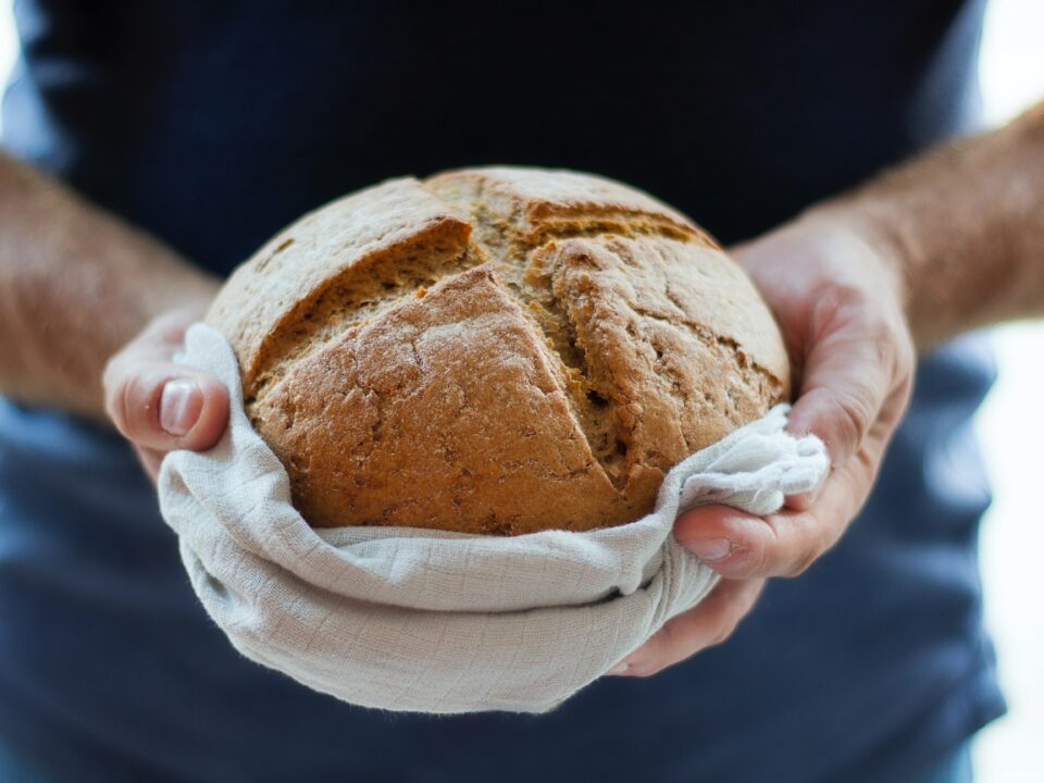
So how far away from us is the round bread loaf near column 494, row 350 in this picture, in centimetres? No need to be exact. 53 cm
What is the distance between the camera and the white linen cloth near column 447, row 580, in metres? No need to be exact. 0.51 m
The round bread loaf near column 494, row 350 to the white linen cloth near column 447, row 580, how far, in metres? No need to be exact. 0.09 m
